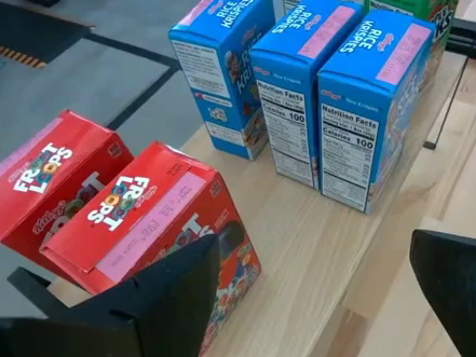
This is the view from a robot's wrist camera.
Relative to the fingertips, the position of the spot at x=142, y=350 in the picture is lower.
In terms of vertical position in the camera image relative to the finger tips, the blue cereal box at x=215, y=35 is further up.
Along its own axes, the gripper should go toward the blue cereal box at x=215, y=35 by 5.4cm to the left and 7.2cm up.
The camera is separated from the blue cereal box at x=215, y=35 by 22.7cm.
